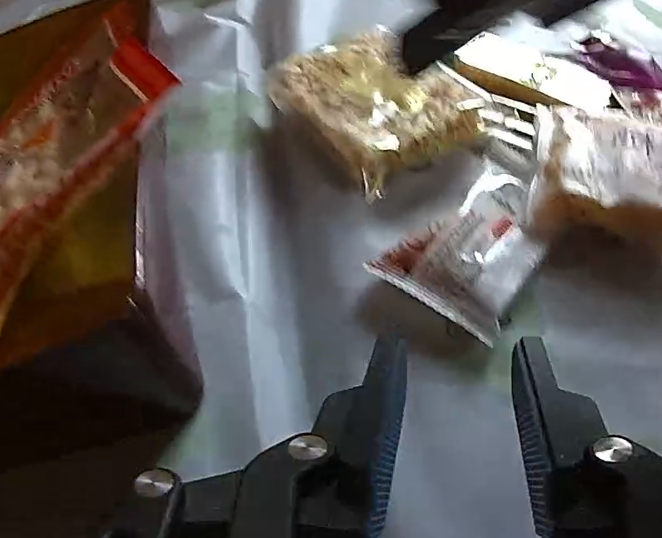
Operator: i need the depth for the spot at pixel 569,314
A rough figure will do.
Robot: 17 cm.
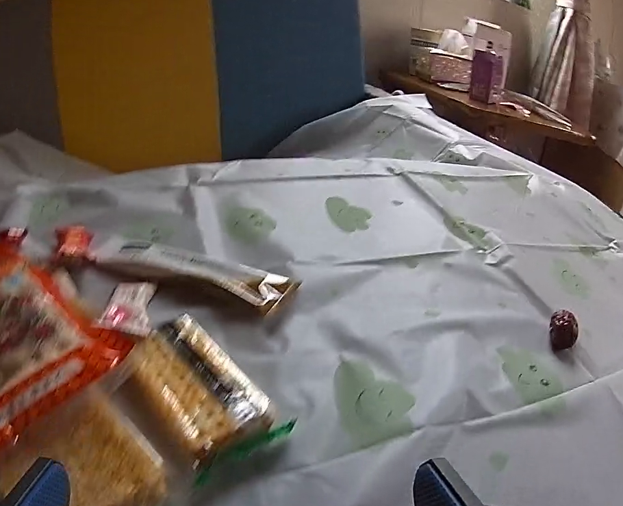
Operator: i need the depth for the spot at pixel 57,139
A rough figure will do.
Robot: 84 cm.
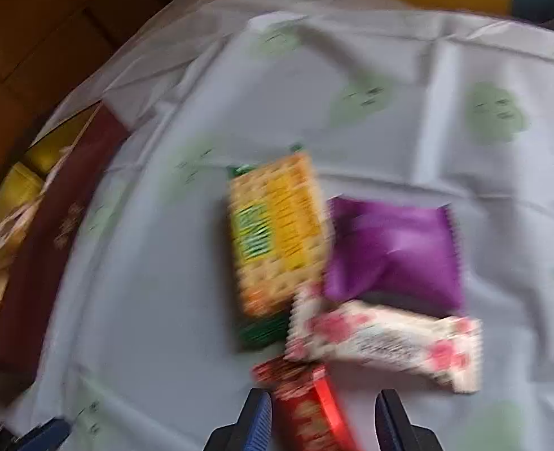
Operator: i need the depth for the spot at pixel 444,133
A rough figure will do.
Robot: 19 cm.
